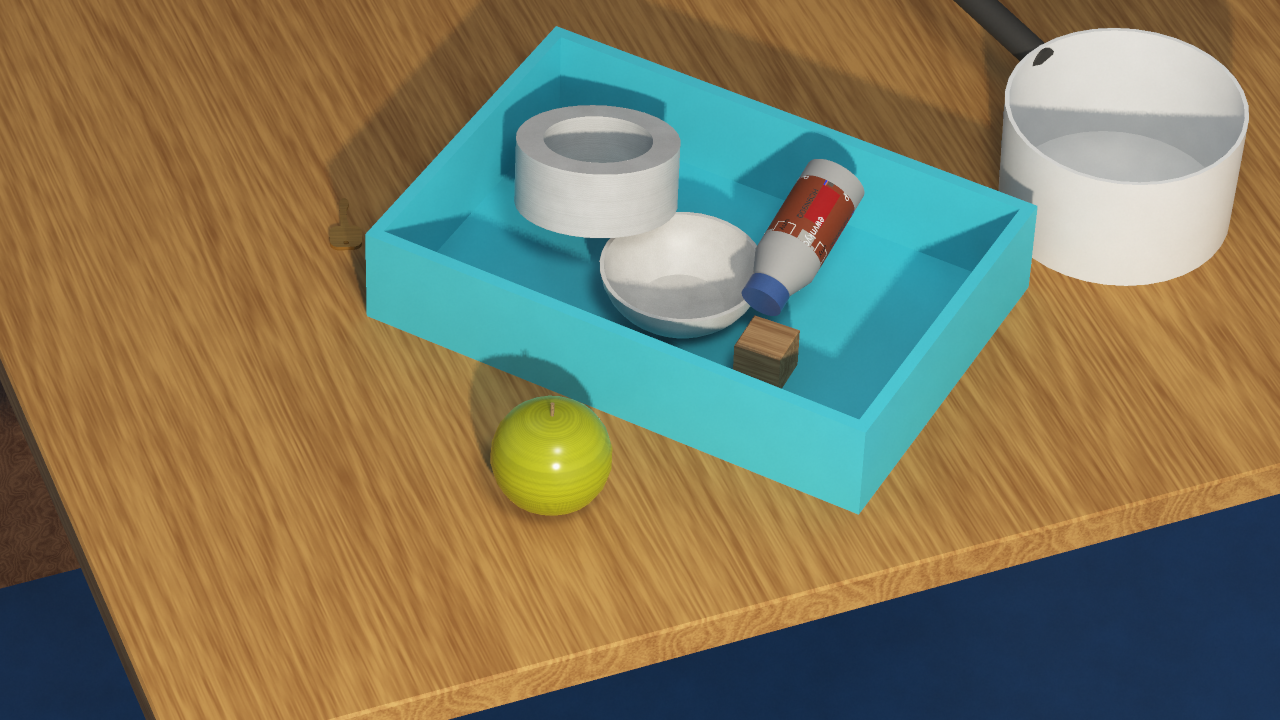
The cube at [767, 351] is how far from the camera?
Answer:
Around 3.15 metres.
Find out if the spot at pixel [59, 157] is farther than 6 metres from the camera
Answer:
nope
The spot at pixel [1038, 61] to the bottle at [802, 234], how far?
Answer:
Approximately 0.25 metres.
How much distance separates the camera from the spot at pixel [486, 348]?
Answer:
It's about 3.17 metres away.
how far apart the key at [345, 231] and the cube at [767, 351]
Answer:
Looks like 0.33 metres.
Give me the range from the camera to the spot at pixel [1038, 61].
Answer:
It's 3.30 metres away.
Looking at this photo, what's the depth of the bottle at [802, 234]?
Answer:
I'd estimate 3.16 metres.
